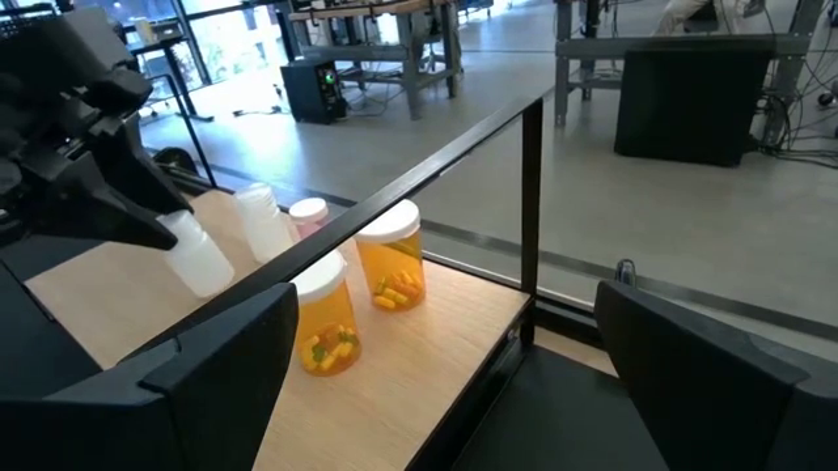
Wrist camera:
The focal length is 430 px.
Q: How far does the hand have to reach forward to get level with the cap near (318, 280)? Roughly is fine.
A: 0.11 metres
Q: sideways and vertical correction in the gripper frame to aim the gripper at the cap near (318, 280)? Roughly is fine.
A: 0.06 metres left, 0.04 metres down
